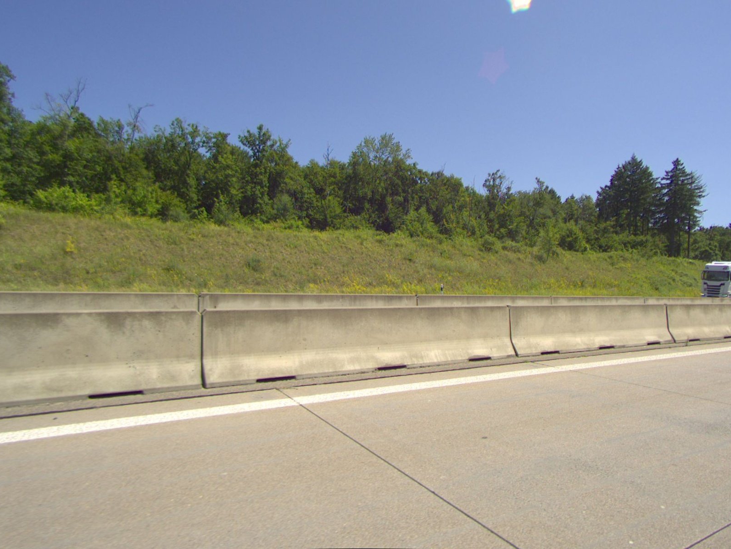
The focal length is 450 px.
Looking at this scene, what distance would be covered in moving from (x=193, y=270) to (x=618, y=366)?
89.9 ft

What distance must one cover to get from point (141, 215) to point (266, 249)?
9.34m

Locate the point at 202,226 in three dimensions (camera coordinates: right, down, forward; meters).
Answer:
(-12.77, -3.62, 35.22)

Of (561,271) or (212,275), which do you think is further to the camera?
(561,271)

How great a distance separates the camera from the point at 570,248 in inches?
2380

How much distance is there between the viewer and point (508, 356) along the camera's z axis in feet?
28.0

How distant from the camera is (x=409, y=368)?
726 cm

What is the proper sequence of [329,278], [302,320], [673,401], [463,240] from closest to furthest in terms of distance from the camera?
[673,401] < [302,320] < [329,278] < [463,240]

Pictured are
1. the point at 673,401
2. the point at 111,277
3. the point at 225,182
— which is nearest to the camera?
the point at 673,401

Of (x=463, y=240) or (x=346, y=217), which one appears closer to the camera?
(x=463, y=240)

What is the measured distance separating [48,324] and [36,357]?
37 centimetres

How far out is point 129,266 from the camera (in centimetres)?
2745

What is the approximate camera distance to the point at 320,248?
126 ft

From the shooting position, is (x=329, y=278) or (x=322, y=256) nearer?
(x=329, y=278)

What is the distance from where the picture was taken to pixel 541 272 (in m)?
49.2

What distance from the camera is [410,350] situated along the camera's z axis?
25.5ft

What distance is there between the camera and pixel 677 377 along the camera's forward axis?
6.99 metres

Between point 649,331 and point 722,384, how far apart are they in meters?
5.73

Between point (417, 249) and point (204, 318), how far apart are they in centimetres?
3891

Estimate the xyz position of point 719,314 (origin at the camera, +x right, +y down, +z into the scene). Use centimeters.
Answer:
(1085, 117, 1376)

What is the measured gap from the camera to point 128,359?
5632 mm

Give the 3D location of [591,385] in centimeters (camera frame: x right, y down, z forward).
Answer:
(317, 150, 629)

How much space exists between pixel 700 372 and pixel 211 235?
106ft
